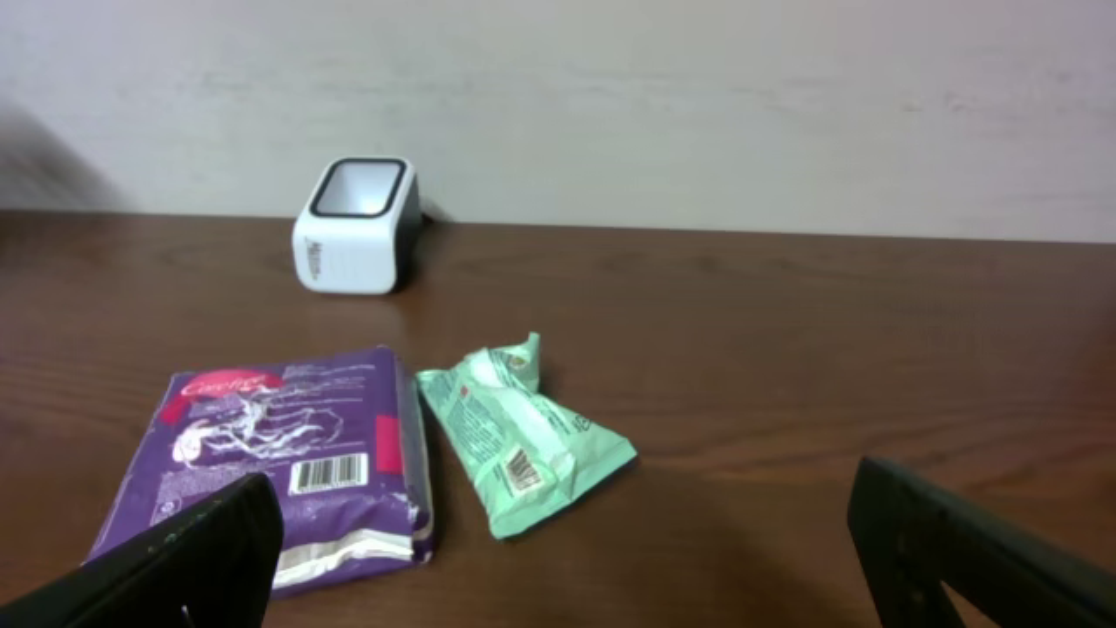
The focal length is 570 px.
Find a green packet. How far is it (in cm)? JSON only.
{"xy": [536, 452], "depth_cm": 28.6}
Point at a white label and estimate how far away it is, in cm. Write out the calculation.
Location: (339, 471)
Edges: (291, 479), (367, 468)
Span in the image = √((367 − 291)² + (479 − 468)²) = 77 px
Physical span ≈ 3.2 cm
Depth = focal length × physical span / span in the image = 570 × 3.2 / 77 = 23.7 cm
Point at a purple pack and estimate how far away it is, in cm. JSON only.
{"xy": [311, 421], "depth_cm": 26.7}
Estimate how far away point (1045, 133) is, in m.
0.52
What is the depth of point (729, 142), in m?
0.55
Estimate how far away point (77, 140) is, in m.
0.61
